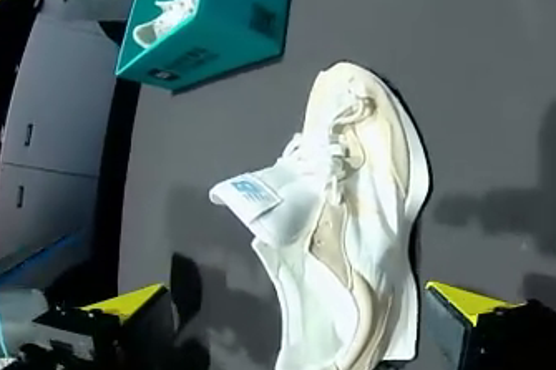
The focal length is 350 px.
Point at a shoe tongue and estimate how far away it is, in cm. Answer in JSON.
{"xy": [274, 201], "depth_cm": 23.1}
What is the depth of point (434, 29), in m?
0.307
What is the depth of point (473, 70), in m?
0.275
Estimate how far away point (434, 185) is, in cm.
29.2
